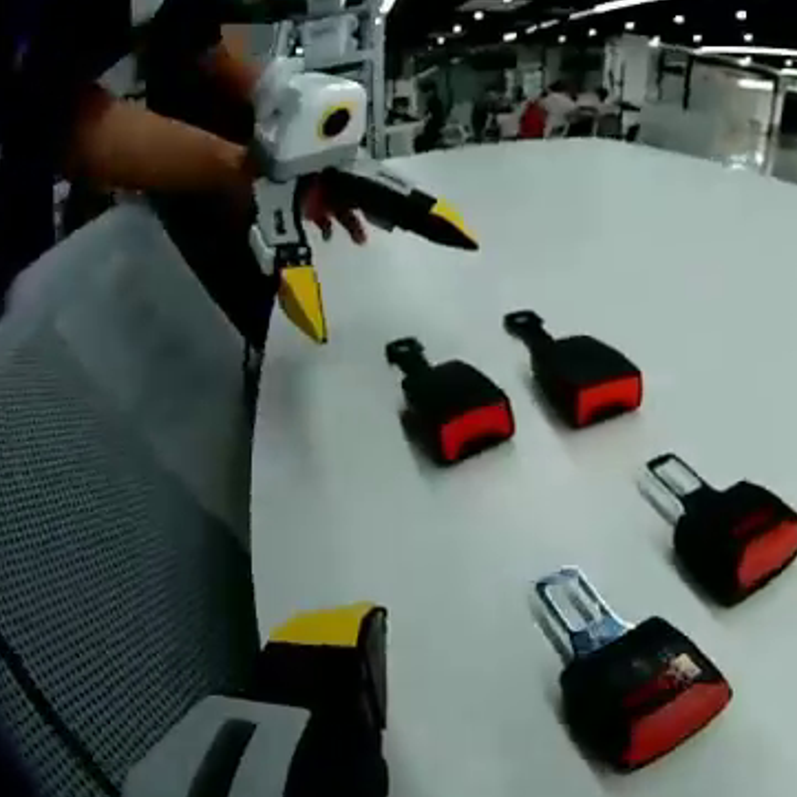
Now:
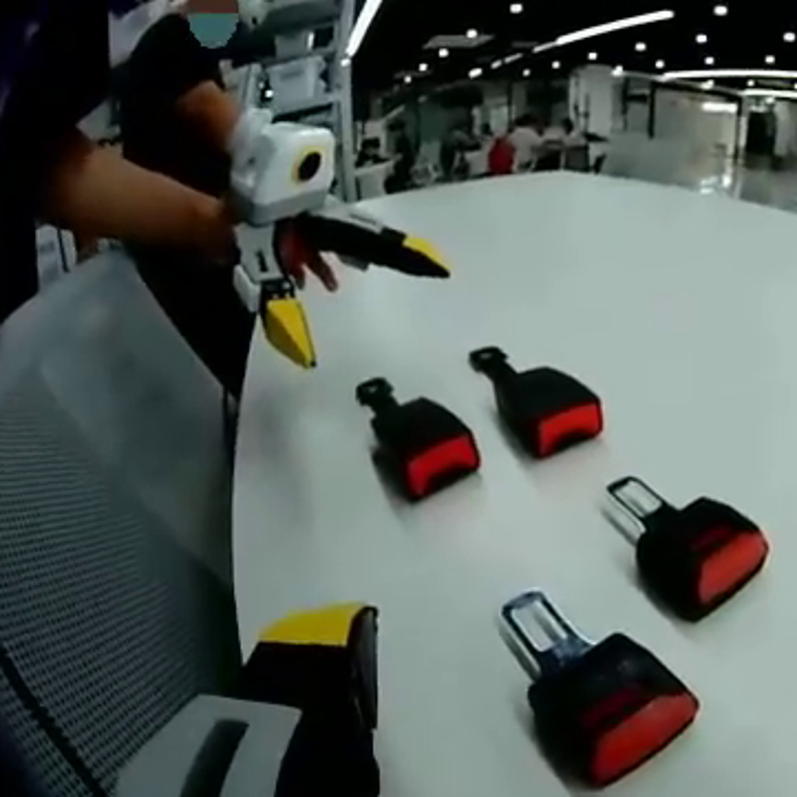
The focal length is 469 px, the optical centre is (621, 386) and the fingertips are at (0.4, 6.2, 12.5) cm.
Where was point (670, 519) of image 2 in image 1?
[709, 501]
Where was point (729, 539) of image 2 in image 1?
[770, 526]
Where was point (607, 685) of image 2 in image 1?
[643, 671]
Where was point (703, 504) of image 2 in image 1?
[744, 488]
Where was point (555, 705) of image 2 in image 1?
[585, 688]
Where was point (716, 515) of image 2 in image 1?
[757, 500]
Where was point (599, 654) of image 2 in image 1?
[635, 638]
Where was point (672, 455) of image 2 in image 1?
[714, 434]
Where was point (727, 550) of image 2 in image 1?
[767, 537]
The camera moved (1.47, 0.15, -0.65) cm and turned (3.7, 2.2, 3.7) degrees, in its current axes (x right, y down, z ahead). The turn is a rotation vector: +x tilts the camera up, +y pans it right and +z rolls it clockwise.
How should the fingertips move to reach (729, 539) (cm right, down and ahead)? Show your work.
Match in image 1: (770, 526)
Lens distortion: too large to triangulate
Depth by eye ≈ 20.2 cm
Right of the camera ≈ 5.0 cm
Down from the camera ≈ 7.0 cm
From the fingertips = (right, down, depth) - fingertips = (5.0, 7.0, 20.2) - (0.4, 6.2, 12.5) = (4.6, 0.8, 7.7) cm
Between the fingers? no
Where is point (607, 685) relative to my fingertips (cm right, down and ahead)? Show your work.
Match in image 1: (643, 671)
Lens distortion: too large to triangulate
Depth by eye ≈ 14.0 cm
Right of the camera ≈ -0.5 cm
Down from the camera ≈ 10.5 cm
From the fingertips = (right, down, depth) - fingertips = (-0.5, 10.5, 14.0) - (0.4, 6.2, 12.5) = (-0.9, 4.3, 1.5) cm
Between the fingers? no
